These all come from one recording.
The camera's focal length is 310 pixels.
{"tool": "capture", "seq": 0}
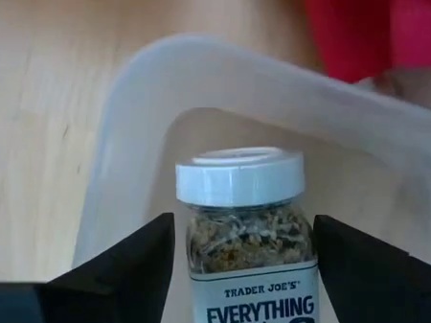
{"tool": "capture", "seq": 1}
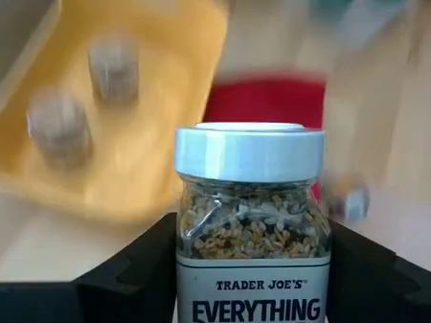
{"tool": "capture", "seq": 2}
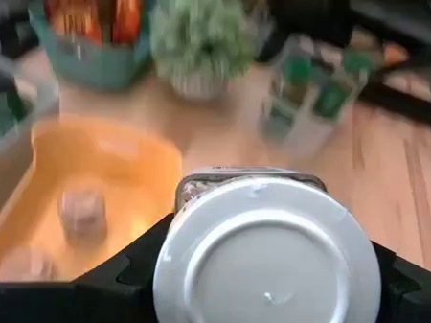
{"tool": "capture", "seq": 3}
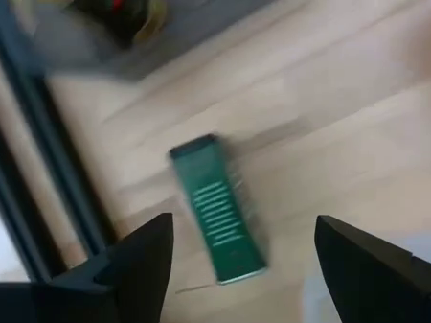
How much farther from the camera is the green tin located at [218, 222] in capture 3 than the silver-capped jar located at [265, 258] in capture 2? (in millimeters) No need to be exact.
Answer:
114 mm
